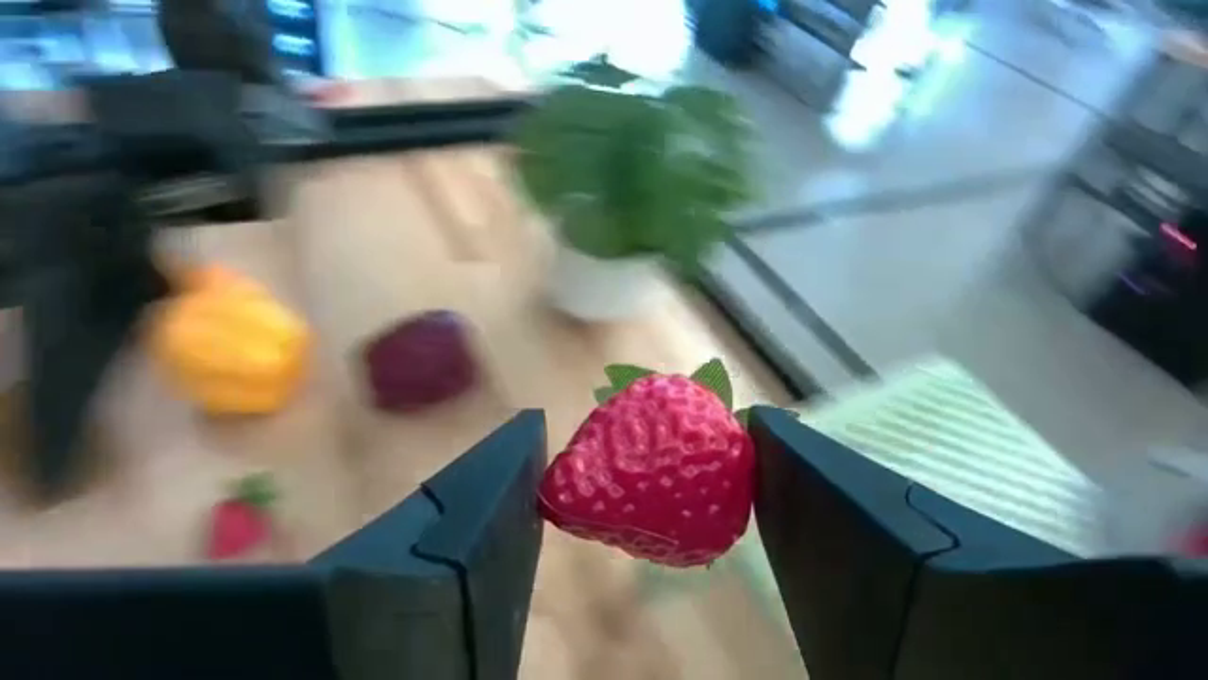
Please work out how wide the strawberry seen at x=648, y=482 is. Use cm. Roughly 3.0 cm
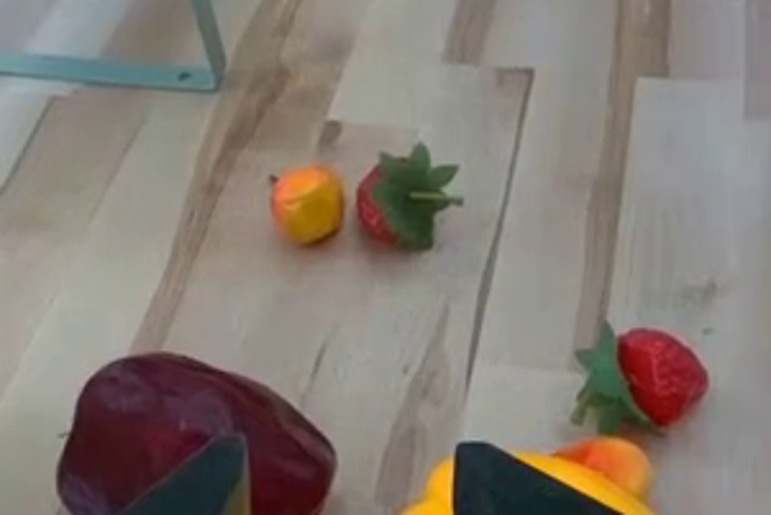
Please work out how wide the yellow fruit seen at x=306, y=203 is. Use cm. Roughly 2.8 cm
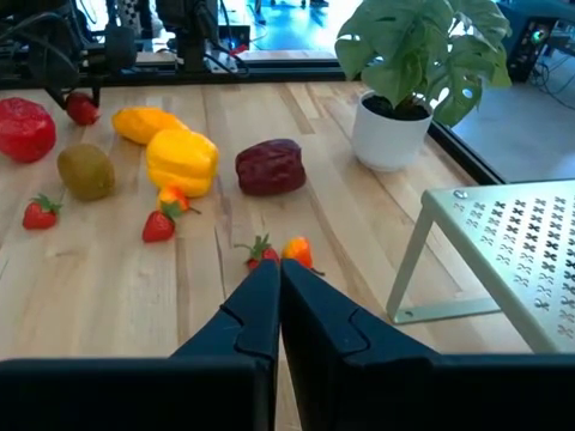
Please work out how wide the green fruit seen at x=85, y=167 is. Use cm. Roughly 5.7 cm
